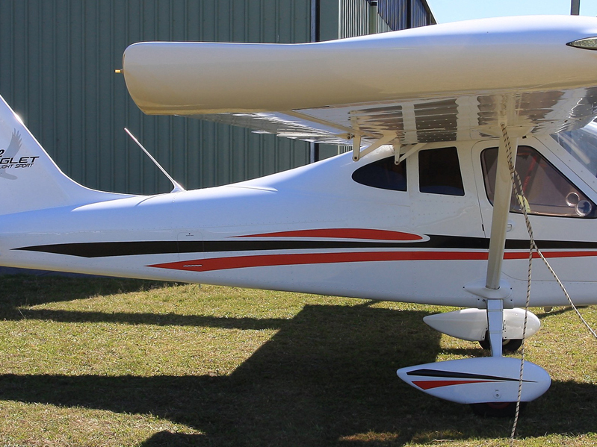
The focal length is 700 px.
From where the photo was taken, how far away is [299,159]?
34.3 ft

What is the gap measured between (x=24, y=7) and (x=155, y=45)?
9617 mm

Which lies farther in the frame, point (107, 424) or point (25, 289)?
point (25, 289)

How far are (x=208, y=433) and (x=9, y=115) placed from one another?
10.7 feet

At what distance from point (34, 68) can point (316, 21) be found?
4.50 metres

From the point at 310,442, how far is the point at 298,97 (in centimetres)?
208

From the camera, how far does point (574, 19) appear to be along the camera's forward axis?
282 centimetres

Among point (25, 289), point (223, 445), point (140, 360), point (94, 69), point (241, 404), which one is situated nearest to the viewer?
point (223, 445)

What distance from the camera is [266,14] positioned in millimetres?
10474

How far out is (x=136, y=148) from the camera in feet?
35.9

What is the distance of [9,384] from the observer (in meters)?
5.11

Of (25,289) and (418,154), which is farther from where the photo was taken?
(25,289)

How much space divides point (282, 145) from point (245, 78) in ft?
25.9

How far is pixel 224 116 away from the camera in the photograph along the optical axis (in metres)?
4.05

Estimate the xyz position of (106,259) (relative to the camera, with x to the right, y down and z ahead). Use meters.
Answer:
(-1.45, 0.27, 5.38)

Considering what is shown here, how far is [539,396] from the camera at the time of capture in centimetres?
438

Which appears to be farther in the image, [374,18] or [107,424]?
[374,18]

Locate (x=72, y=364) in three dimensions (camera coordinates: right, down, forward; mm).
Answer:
(-1778, 1116, 5655)

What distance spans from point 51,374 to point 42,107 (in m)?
6.84

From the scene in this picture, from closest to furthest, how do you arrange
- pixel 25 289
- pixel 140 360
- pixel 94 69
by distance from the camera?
1. pixel 140 360
2. pixel 25 289
3. pixel 94 69

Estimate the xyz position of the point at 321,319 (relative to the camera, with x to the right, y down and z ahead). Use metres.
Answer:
(0.25, 0.99, 7.30)

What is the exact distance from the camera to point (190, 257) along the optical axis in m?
5.30

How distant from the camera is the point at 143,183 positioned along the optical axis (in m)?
11.0
